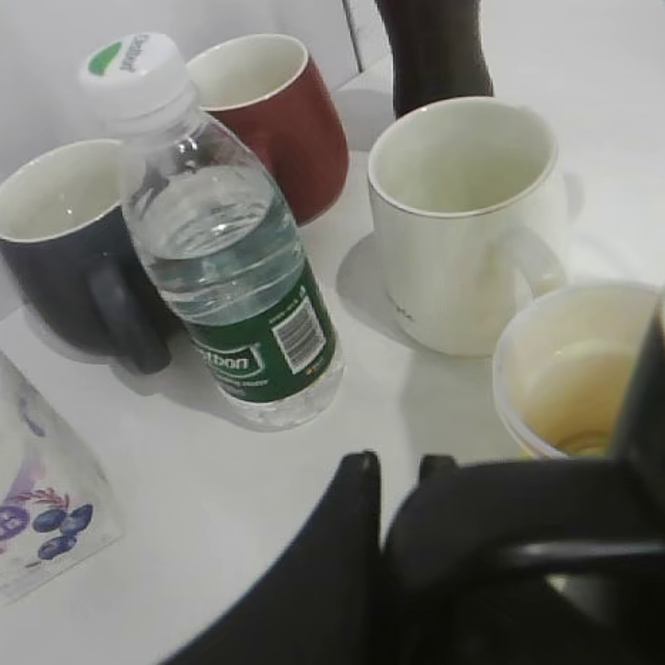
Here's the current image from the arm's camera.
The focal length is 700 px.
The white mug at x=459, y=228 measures 80 millimetres across.
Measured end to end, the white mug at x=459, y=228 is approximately 117 millimetres.
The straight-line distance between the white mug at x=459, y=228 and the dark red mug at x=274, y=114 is 144 millimetres.
